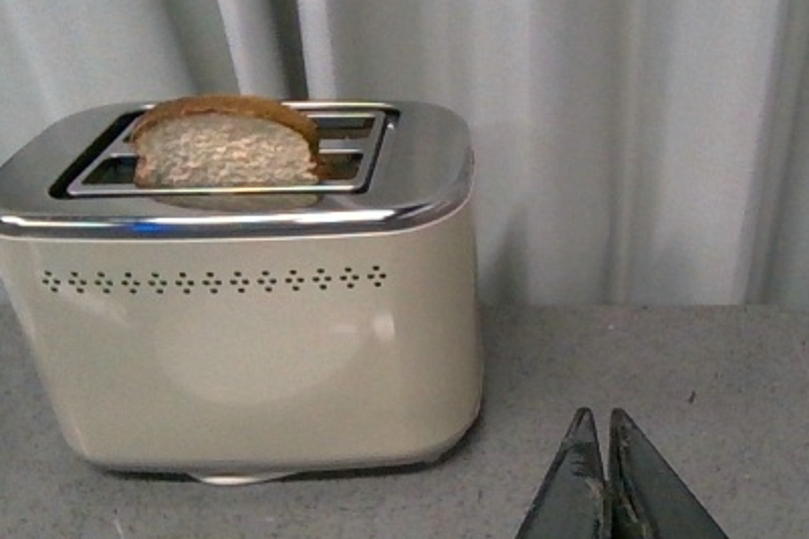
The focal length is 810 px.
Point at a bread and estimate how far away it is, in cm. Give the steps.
Position in the image: (200, 140)
Edges: (132, 141), (317, 141)
Apparent size = 317 − 132 = 185 px
Physical size ≈ 9.1 cm
Distance from the camera = focal length × physical size / apparent size = 810 × 9.1 / 185 = 39.8 cm
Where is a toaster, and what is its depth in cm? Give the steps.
Position in the image: (255, 332)
Edges: (11, 301), (474, 278)
Apparent size = √((474 − 11)² + (301 − 278)²) = 464 px
Physical size ≈ 23.5 cm
Distance from the camera = focal length × physical size / apparent size = 810 × 23.5 / 464 = 41.0 cm
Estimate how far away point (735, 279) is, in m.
0.62
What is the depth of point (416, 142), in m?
0.45
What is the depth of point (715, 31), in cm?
53.2
